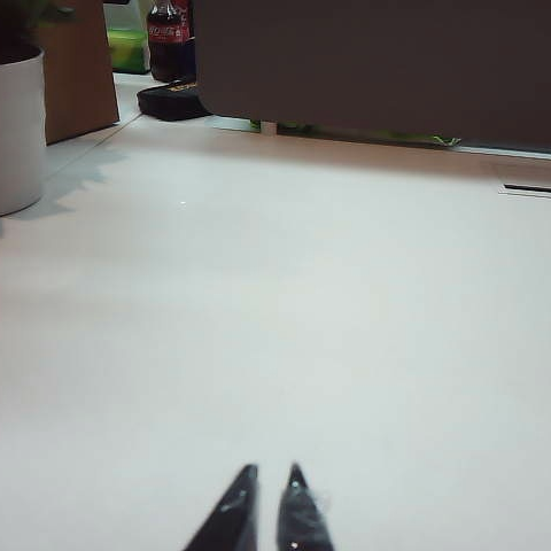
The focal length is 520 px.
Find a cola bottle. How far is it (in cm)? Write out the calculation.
Pixel: (168, 29)
Endpoints: (148, 41), (185, 41)
Size in the image = 185 - 148 = 37 px
Actual size ~ 6.8 cm
Distance from the camera = focal length * actual size / size in the image = 520 * 6.8 / 37 = 95.6 cm
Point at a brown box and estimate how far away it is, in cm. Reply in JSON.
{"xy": [78, 71], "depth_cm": 65.3}
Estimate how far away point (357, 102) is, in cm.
71.6
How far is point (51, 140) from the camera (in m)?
0.651
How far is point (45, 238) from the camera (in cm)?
45.7
